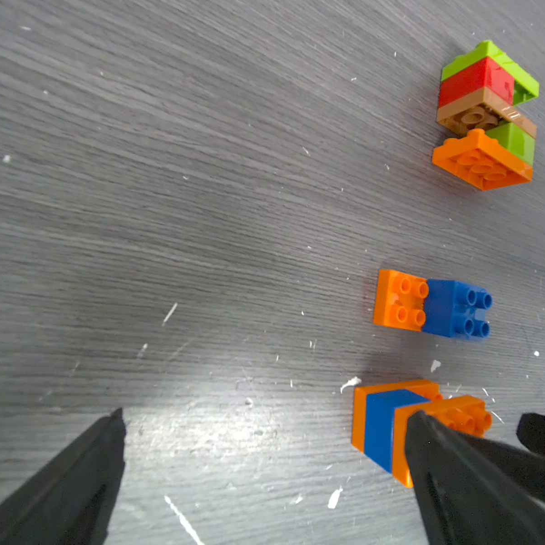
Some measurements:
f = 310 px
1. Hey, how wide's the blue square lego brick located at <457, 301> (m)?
around 0.037 metres
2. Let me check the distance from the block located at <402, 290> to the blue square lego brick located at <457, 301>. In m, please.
around 0.032 metres
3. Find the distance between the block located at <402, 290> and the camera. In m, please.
around 0.181 metres
